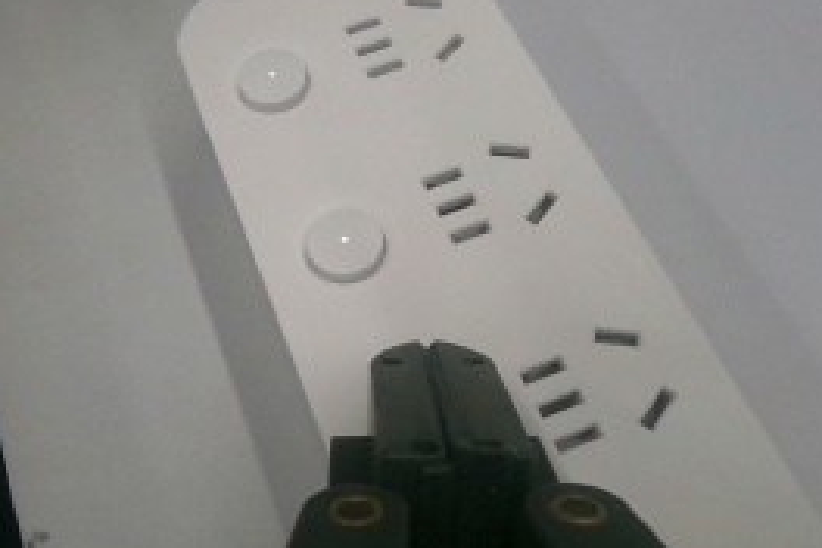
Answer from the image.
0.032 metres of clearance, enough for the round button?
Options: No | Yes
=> Yes
